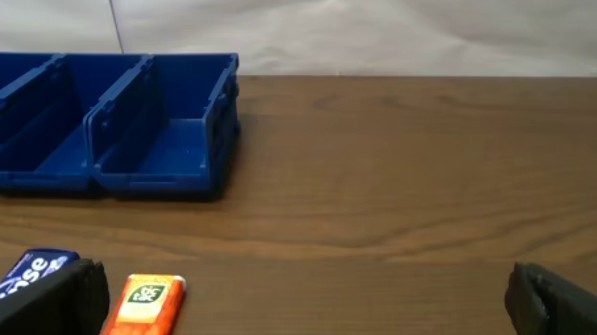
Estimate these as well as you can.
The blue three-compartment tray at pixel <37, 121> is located 41.7 centimetres from the end effector's fingertips.
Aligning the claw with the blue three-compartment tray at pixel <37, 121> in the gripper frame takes 27.2 centimetres to the left and 11.5 centimetres down.
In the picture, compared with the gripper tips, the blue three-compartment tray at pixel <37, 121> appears higher.
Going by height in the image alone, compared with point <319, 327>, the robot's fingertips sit higher.
